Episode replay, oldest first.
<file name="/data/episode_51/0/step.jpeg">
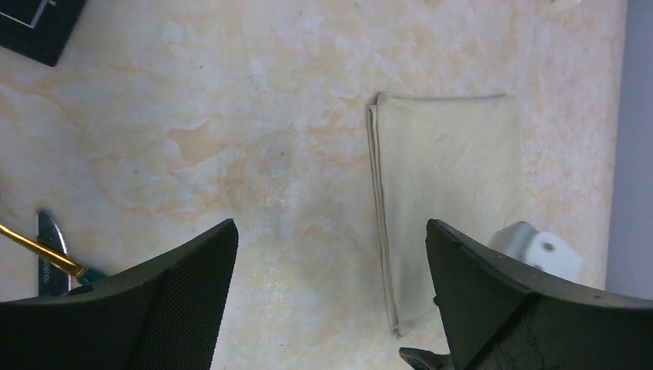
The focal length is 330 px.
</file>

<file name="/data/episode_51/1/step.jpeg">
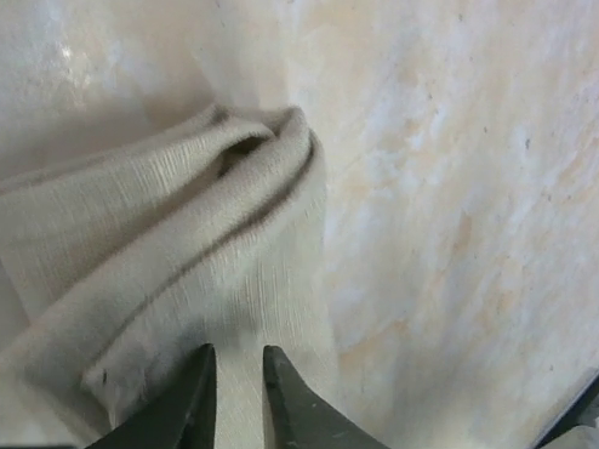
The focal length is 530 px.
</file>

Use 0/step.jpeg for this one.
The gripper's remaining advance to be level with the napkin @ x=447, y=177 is 18.1 centimetres.
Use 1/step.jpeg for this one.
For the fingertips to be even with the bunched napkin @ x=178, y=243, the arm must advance 1.0 centimetres.
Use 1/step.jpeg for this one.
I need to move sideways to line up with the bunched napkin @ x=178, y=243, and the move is 1.5 centimetres left.
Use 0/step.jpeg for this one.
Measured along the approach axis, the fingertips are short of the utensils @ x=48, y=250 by 1.7 centimetres.
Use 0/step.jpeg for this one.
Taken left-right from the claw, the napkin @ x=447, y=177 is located 13.7 centimetres right.
